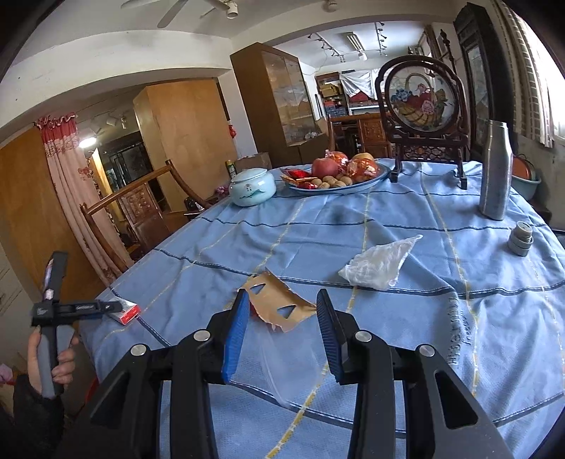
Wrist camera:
Okay, the spot at (275, 110) versus the spot at (120, 133): which one's closer to the camera? Answer in a sentence.
Pretty sure it's the spot at (275, 110).
Pick the farther one: the spot at (274, 92) or the spot at (439, 127). Answer in a sentence.
The spot at (274, 92) lies farther out.
Compute the norm of the vector from the spot at (241, 396) to the spot at (218, 142). Tell me briefly.
Straight line: 2.64 metres.
is the camera less than 4 metres away from the spot at (218, 142)
Yes or no?
yes
